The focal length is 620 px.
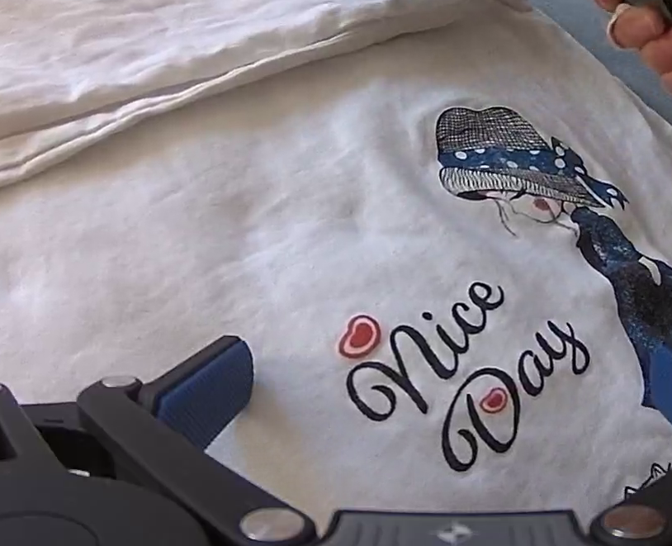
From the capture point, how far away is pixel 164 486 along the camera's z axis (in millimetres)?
75

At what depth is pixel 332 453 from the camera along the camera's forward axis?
15.2 centimetres

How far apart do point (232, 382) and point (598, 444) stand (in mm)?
108

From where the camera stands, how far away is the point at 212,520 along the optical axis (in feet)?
0.23

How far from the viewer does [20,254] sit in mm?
166

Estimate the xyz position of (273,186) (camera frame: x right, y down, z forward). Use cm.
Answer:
(-2.1, -2.8, 20.3)

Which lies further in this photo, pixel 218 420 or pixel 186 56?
pixel 186 56

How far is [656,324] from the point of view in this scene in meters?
0.20

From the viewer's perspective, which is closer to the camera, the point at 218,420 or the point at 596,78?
the point at 218,420

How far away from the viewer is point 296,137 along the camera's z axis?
0.22 meters

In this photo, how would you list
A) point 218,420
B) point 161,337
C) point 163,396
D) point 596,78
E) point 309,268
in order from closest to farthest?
point 163,396
point 218,420
point 161,337
point 309,268
point 596,78

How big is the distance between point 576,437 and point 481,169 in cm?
11.1

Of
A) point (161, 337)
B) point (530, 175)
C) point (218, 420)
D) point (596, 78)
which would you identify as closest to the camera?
point (218, 420)

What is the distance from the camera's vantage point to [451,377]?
0.17 meters

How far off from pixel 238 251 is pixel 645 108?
23.2 cm

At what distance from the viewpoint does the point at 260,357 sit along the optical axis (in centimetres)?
16.4

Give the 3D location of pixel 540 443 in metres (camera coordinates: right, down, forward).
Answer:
(0.056, 0.050, 0.164)

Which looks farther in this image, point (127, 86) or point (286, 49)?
point (286, 49)

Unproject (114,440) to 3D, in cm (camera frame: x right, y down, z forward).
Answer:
(-3.3, 2.5, 8.4)

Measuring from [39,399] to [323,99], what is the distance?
0.15 m

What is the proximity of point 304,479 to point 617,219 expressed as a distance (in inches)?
6.51

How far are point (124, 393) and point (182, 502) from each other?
1.28 inches

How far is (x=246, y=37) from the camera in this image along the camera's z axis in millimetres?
236
